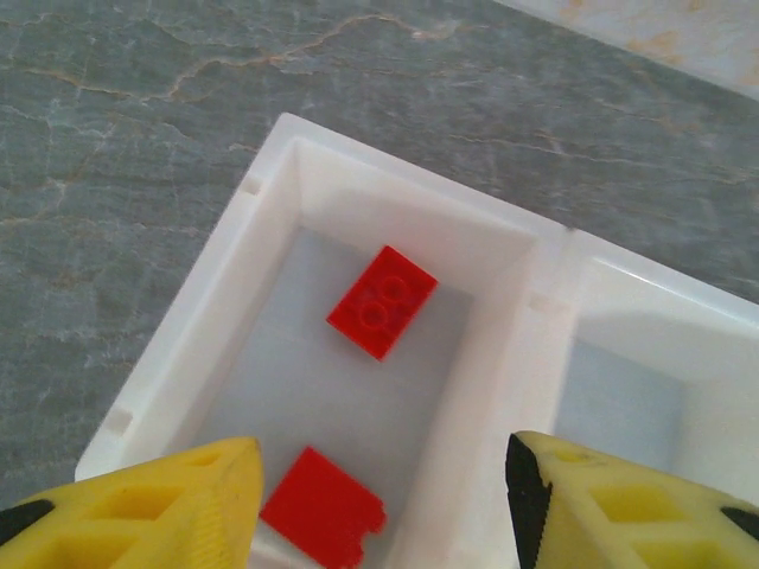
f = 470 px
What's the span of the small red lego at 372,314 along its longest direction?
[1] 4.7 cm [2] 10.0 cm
1
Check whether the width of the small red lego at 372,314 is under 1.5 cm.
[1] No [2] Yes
1
